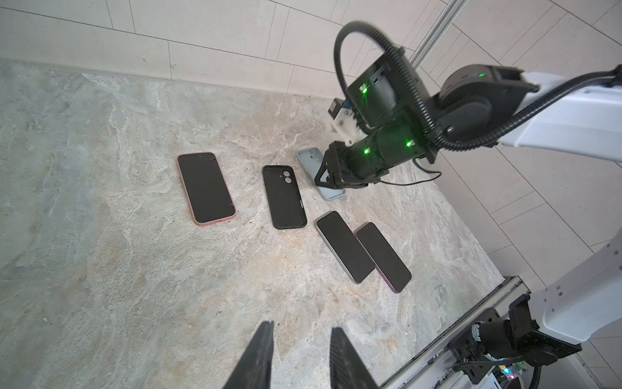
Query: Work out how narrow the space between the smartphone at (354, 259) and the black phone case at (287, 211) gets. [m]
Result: 0.022
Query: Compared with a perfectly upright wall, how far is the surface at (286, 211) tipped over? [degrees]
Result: 90
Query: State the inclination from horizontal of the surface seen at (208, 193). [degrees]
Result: 0
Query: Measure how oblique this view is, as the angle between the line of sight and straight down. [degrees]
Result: 44
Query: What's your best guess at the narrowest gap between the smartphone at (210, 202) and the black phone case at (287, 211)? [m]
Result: 0.075
